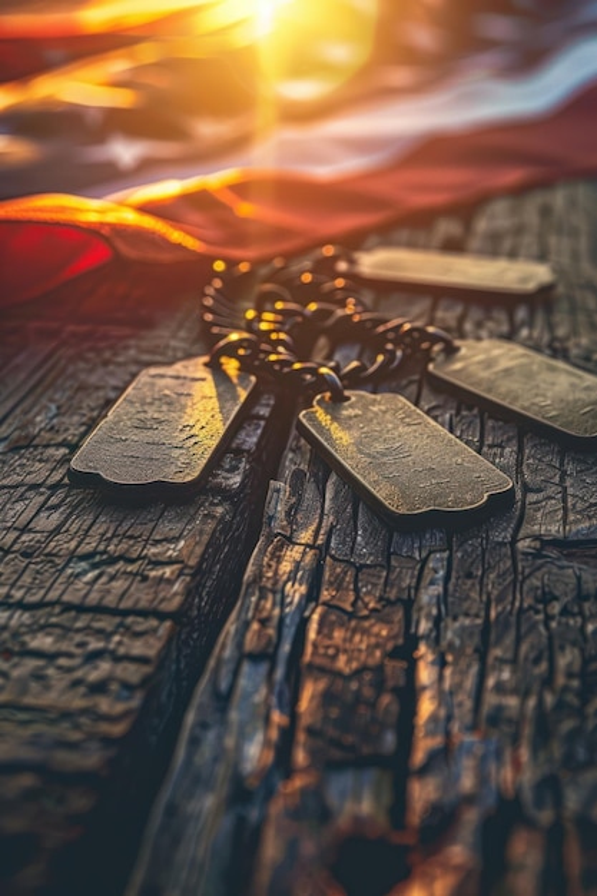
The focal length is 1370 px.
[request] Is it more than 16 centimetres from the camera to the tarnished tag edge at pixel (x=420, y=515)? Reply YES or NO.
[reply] YES.
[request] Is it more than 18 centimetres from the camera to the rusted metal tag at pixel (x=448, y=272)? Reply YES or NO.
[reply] YES.
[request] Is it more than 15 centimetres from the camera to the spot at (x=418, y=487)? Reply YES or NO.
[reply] YES.
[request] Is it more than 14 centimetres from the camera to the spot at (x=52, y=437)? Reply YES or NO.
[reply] YES.
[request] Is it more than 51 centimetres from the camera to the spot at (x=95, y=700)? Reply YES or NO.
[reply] NO.
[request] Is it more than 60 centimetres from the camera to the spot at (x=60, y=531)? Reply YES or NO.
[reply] NO.
